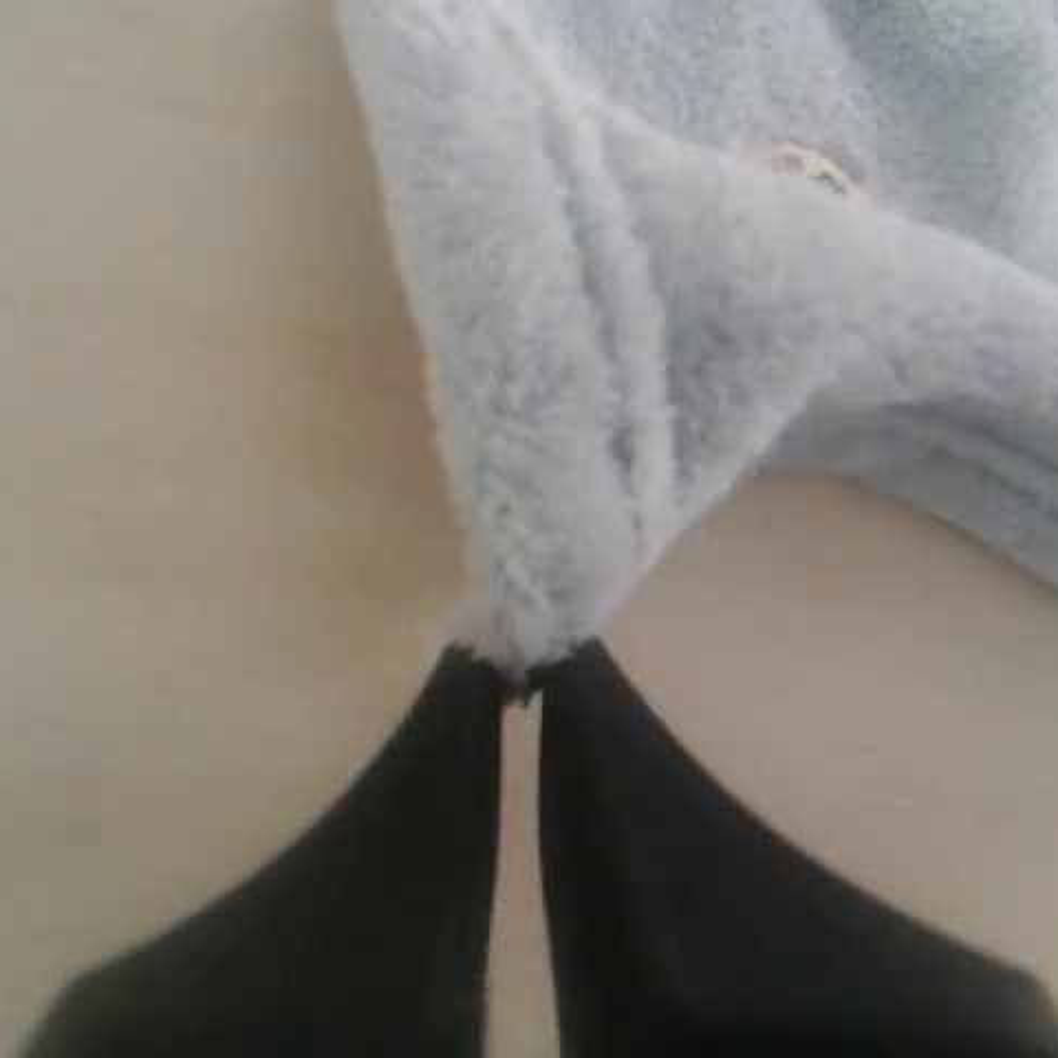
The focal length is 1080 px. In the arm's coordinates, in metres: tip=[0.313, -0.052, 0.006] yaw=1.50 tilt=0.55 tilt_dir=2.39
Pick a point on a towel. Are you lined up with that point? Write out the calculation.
Towel: pixel (521, 386)
Where the gripper would land: (479, 739)
Error right in the picture: about 0.004 m
Error up in the picture: about 0.045 m
Picture right, in the arm's axes = (cos(yaw), sin(yaw)) = (cos(1.50), sin(1.50)) = (0.071, 0.997)
Picture up, in the arm's axes = (-sin(yaw), cos(yaw)) = (-0.997, 0.071)
Move = error right * picture right + error up * picture up = 0.004 * (0.071, 0.997) + 0.045 * (-0.997, 0.071) = (-0.045, 0.007) m
Target = tip + move = (0.313, -0.052) + (-0.045, 0.007) = (0.268, -0.045) m
Length of the move = sqrt((-0.045)^2 + 0.007^2) = 0.046 m
Lined up (within 0.02 m)? 0.046 >= 0.02, so no
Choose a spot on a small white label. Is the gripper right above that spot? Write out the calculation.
Small white label: pixel (812, 162)
Where the gripper would land: (479, 739)
Error right in the picture: about 0.050 m
Error up in the picture: about 0.081 m
Picture right, in the arm's axes = (cos(yaw), sin(yaw)) = (cos(1.50), sin(1.50)) = (0.071, 0.997)
Picture up, in the arm's axes = (-sin(yaw), cos(yaw)) = (-0.997, 0.071)
Move = error right * picture right + error up * picture up = 0.050 * (0.071, 0.997) + 0.081 * (-0.997, 0.071) = (-0.077, 0.056) m
Target = tip + move = (0.313, -0.052) + (-0.077, 0.056) = (0.236, 0.004) m
Length of the move = sqrt((-0.077)^2 + 0.056^2) = 0.095 m
Lined up (within 0.02 m)? 0.095 >= 0.02, so no
